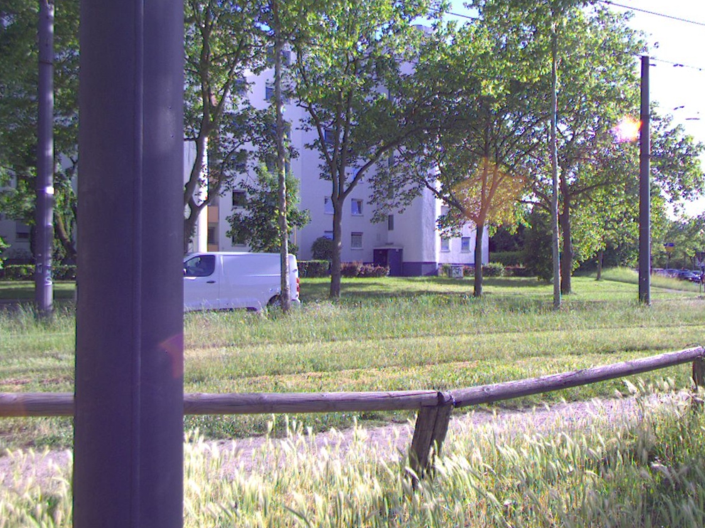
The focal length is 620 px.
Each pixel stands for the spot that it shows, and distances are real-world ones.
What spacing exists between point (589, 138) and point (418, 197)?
23.4 m

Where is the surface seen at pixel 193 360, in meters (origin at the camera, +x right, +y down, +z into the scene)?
(-2.01, 1.17, 7.92)

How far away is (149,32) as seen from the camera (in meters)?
1.88

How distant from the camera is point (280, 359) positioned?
8394mm

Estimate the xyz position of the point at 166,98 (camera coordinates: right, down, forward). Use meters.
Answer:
(-0.59, -0.50, 1.97)

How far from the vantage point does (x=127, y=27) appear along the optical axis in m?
1.83

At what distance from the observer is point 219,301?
16.8 m

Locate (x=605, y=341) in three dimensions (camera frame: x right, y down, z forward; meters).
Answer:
(4.34, 1.28, 10.46)

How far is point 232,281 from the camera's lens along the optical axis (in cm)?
1698

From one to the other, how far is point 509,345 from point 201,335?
210 inches

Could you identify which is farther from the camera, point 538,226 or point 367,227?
point 367,227

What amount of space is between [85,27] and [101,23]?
5 centimetres

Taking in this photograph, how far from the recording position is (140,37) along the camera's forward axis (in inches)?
73.0

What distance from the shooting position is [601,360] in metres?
8.61

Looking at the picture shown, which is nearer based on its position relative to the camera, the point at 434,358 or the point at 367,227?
the point at 434,358

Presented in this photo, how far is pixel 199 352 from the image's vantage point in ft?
27.8

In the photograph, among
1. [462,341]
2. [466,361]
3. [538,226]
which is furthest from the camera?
[538,226]

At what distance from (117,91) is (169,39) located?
30cm

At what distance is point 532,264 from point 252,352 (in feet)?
173

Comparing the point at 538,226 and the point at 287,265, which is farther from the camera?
the point at 538,226

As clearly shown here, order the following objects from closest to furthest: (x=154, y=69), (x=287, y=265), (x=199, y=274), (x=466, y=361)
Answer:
(x=154, y=69), (x=466, y=361), (x=199, y=274), (x=287, y=265)

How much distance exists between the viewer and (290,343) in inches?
410

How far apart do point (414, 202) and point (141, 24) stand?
5010 cm
